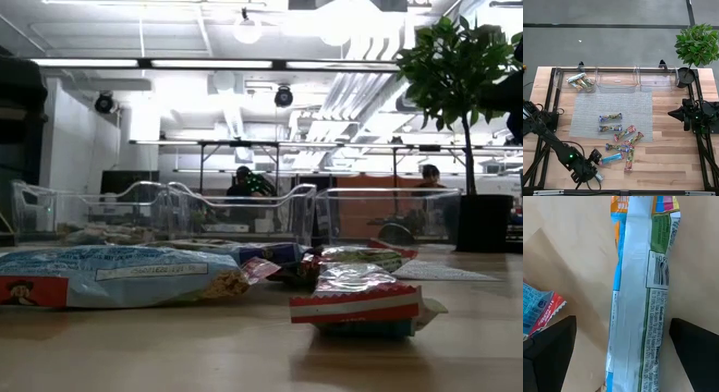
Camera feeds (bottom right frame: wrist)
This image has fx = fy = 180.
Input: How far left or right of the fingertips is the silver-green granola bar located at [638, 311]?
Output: right: 0.2 inches
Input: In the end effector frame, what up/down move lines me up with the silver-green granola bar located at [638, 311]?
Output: up: 0.5 inches
